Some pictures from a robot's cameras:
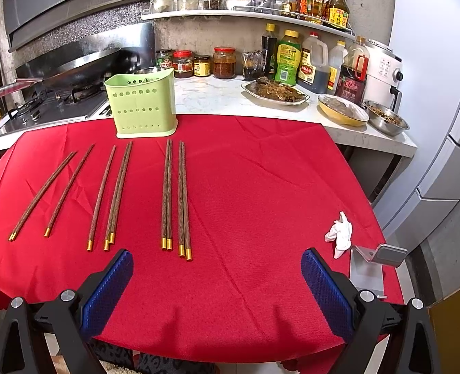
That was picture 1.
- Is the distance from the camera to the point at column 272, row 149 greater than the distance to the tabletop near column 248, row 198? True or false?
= true
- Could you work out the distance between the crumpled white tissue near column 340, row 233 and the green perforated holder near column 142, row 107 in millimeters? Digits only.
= 421
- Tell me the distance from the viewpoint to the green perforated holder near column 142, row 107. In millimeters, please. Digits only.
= 386
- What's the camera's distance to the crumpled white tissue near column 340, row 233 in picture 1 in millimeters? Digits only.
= 259
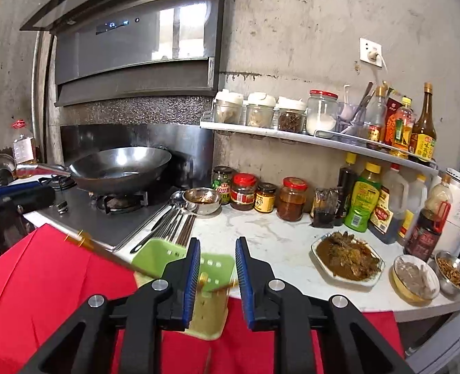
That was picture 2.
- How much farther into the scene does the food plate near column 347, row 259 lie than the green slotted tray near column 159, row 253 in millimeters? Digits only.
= 137
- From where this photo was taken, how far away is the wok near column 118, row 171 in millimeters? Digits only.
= 723
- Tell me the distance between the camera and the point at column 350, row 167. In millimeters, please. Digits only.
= 624
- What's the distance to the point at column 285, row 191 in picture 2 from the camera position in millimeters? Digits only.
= 662
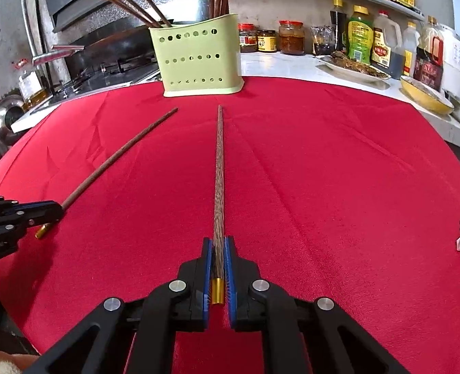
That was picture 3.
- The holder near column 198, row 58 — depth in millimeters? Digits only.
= 287
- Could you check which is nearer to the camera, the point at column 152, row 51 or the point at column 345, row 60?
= point at column 345, row 60
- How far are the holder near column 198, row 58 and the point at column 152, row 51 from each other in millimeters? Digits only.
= 464
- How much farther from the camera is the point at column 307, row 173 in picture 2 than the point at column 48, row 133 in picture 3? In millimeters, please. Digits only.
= 364
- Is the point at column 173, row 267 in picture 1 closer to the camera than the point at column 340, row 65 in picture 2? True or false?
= true
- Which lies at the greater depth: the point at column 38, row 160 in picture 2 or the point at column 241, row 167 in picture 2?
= point at column 38, row 160 in picture 2
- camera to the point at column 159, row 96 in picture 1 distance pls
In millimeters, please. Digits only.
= 372
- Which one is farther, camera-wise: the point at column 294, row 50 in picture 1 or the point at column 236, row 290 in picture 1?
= point at column 294, row 50 in picture 1
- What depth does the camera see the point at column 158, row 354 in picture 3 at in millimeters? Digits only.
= 44
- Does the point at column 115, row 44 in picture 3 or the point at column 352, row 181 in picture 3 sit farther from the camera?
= point at column 115, row 44 in picture 3
